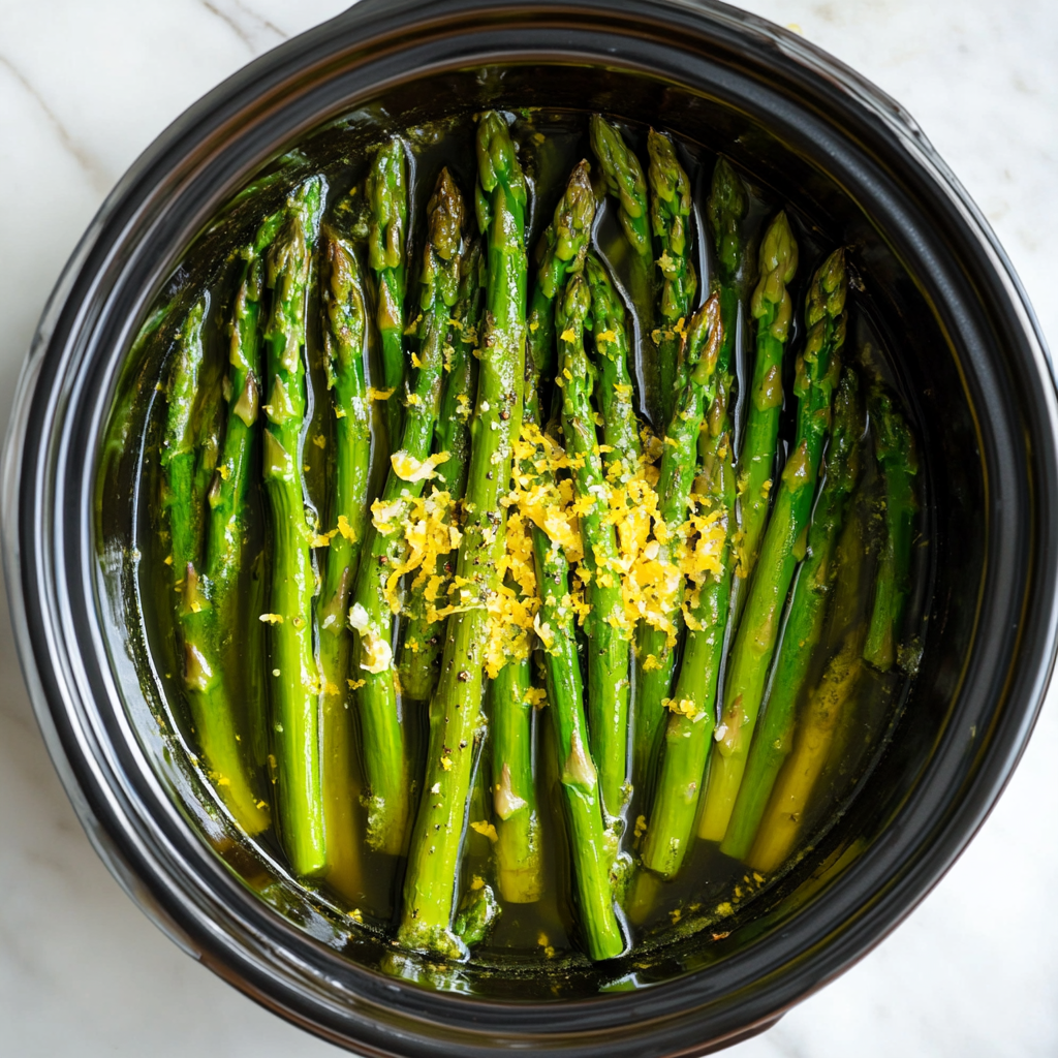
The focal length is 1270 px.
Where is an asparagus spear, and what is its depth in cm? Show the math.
Position in the image: (474, 556)
Edge pixels: (430, 950), (505, 124)
Apparent span = sqrt((505 - 430)**2 + (950 - 124)**2) = 829 px
True span ~ 18.0 cm
Distance from the camera = focal length * true span / apparent span = 1270 * 18.0 / 829 = 27.6 cm
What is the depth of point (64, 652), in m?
0.246
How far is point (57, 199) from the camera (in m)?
0.285
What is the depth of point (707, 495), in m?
0.283
